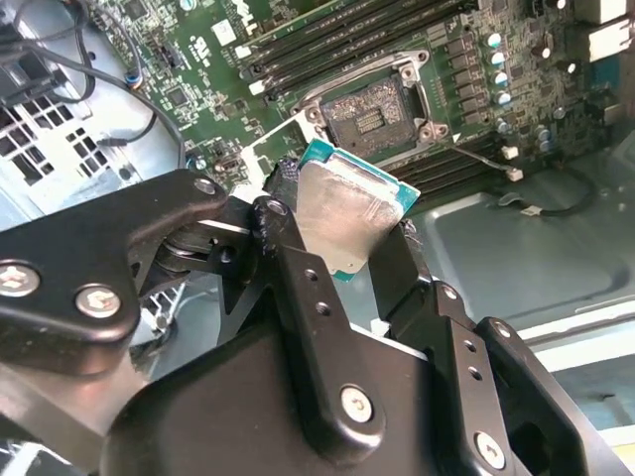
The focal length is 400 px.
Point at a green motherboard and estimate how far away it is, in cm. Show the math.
Location: (402, 81)
Opposite edges: (148, 95), (611, 95)
Size in the image = 611 − 148 = 463 px
Actual size ≈ 32.6 cm
Distance from the camera = focal length × actual size / size in the image = 400 × 32.6 / 463 = 28.2 cm
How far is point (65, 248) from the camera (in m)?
0.065
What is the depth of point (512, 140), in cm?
27.9
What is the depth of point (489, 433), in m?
0.070
